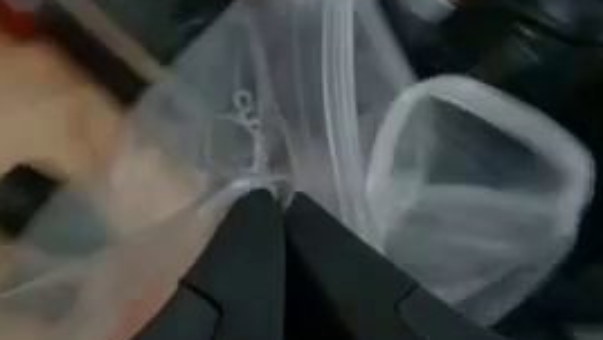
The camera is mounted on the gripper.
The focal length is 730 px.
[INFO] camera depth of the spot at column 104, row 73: 25in
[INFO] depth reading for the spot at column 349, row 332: 3in
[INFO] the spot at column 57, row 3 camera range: 26in
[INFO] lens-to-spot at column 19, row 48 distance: 22in
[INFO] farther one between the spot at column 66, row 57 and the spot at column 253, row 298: the spot at column 66, row 57
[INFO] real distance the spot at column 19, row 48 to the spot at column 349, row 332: 22in
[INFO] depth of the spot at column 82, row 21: 26in
